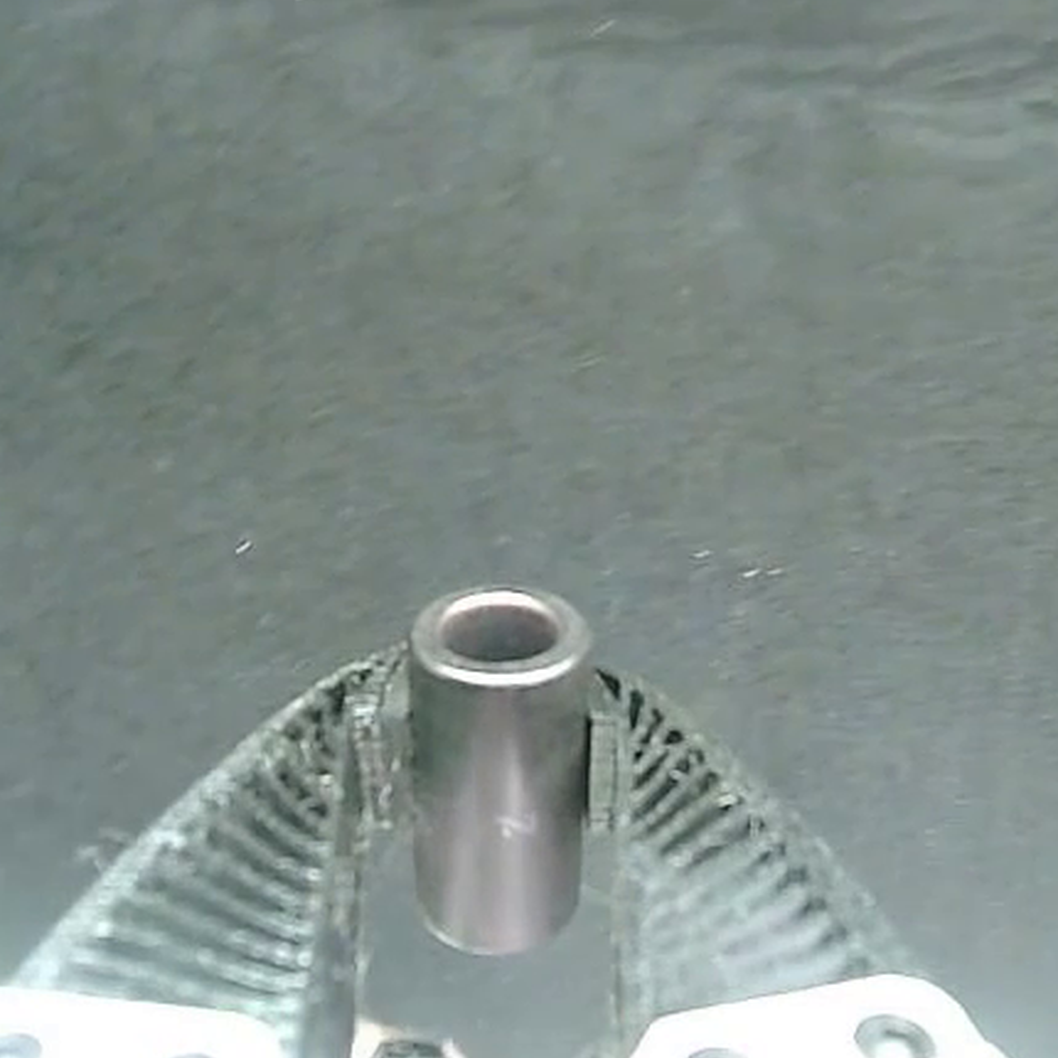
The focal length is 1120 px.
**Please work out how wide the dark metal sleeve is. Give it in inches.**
~0.8 inches

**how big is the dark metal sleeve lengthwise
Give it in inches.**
~1.7 inches

